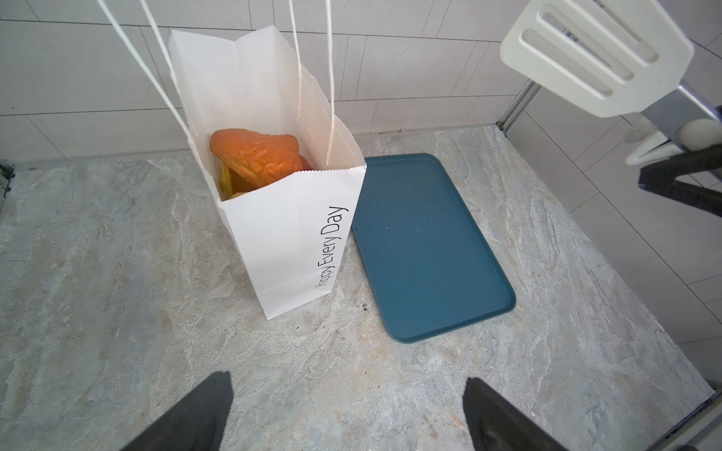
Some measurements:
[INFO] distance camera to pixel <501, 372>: 41.7 cm
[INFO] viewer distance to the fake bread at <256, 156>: 26.5 cm
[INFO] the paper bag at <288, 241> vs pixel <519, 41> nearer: pixel <519, 41>
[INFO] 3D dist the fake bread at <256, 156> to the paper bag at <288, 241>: 9.5 cm
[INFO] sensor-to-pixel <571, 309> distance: 50.0 cm
